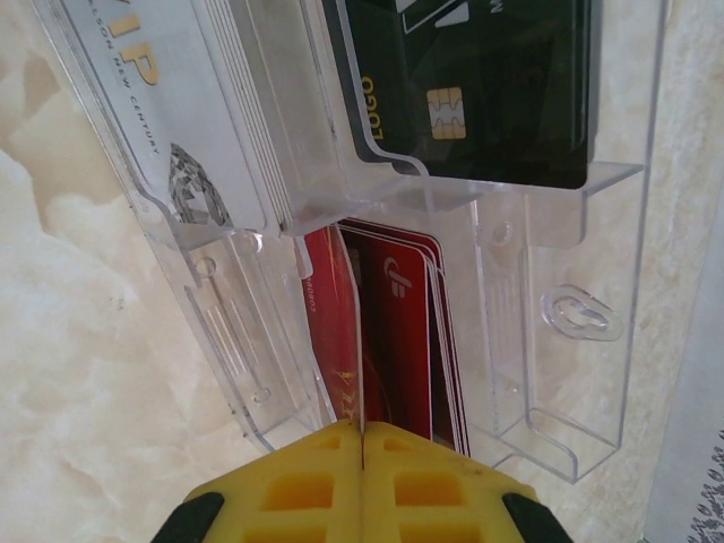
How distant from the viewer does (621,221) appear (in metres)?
0.292

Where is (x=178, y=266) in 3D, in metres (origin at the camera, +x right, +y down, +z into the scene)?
(-0.062, -0.003, 0.149)

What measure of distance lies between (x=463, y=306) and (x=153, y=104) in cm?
17.3

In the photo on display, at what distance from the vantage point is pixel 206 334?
162 mm

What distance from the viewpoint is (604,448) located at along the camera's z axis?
0.403 m

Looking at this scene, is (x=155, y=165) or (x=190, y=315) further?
(x=190, y=315)

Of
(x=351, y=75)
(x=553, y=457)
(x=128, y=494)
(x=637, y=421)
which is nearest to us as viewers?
(x=351, y=75)

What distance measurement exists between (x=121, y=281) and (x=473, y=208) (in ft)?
0.506

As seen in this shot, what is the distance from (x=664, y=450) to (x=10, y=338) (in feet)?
2.022

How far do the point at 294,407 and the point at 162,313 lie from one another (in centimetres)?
7.3

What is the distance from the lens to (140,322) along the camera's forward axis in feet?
0.486

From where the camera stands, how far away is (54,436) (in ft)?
0.476

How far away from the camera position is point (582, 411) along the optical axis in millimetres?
352

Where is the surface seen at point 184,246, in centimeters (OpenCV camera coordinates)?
(-5.9, -1.0, 14.8)

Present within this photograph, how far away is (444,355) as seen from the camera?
0.113m

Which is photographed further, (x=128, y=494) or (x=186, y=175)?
(x=128, y=494)

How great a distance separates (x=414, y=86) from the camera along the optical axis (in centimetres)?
10.2

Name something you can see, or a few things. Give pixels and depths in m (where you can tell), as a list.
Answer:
- black chip card (475, 91)
- red card (330, 328): 0.121 m
- clear plastic tray (566, 373)
